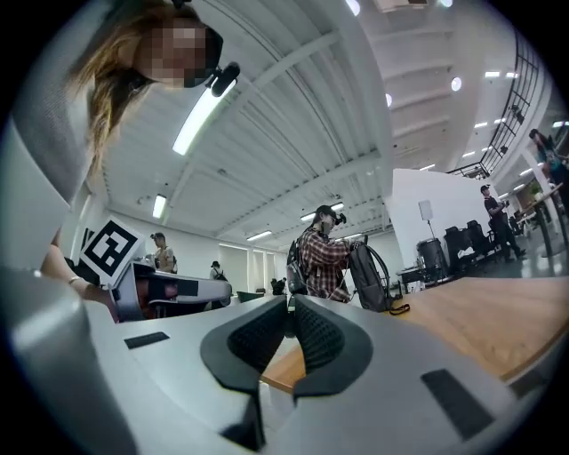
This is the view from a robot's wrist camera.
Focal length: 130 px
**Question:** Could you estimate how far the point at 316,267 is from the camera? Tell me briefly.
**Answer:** It's 2.9 ft away.

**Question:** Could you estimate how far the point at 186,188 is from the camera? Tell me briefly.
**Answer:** It's 8.2 ft away.

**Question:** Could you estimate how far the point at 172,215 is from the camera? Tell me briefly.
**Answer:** It's 10.8 ft away.

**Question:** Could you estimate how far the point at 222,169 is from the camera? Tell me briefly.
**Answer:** It's 7.4 ft away.

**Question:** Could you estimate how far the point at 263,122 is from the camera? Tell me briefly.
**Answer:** It's 5.2 ft away.

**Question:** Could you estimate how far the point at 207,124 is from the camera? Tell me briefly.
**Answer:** It's 4.3 ft away.

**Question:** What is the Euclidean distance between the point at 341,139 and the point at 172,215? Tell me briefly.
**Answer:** Around 15.3 ft, point to point.

